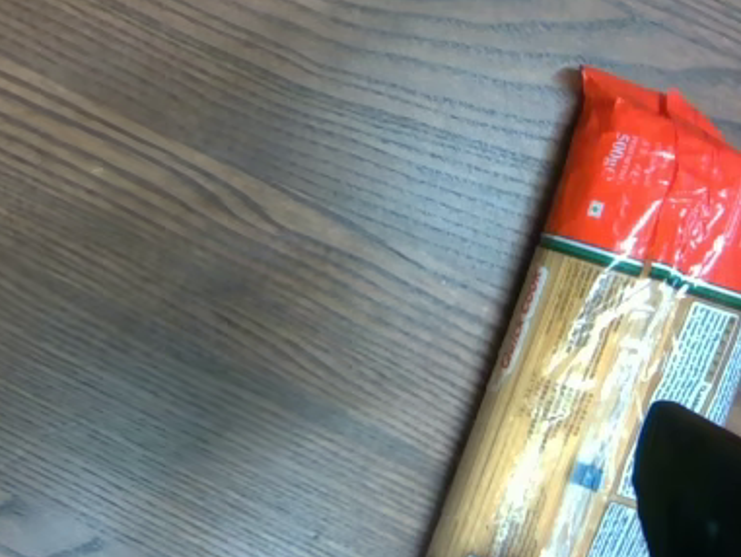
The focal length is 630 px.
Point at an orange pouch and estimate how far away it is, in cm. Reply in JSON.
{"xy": [664, 240], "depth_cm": 22.1}
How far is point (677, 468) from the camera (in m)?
0.078
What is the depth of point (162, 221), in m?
0.255
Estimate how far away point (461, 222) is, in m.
0.254
